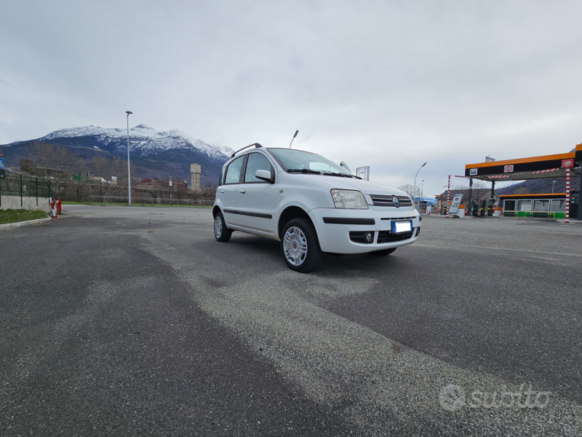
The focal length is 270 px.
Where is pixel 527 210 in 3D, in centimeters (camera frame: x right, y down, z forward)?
(2309, -82, 2616)

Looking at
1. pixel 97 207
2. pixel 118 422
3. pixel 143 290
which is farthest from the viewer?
pixel 97 207

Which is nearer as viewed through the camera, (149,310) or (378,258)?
(149,310)

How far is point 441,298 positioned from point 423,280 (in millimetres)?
565

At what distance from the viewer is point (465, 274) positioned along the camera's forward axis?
11.5 feet

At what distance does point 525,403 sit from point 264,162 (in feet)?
13.6

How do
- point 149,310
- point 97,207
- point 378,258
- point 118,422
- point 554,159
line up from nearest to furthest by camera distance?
1. point 118,422
2. point 149,310
3. point 378,258
4. point 554,159
5. point 97,207

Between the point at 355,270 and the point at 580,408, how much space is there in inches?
98.0

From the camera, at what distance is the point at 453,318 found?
225 cm

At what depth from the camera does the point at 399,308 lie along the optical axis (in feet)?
8.07

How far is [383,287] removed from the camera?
303 cm

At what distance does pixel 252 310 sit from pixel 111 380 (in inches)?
44.1

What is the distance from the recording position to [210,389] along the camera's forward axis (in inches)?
55.8

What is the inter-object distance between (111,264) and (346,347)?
354cm

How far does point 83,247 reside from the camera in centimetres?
504

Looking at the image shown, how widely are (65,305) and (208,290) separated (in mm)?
1246

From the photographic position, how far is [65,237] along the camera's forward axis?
620 centimetres

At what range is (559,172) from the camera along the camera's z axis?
22297mm

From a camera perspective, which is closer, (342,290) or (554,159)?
(342,290)

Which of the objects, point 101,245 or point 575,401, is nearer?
point 575,401

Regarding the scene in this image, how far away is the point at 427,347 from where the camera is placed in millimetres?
1831

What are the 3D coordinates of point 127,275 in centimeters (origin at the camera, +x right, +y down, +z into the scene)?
(-202, 71, 332)

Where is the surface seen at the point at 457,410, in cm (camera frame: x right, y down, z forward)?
(80, 92, 129)
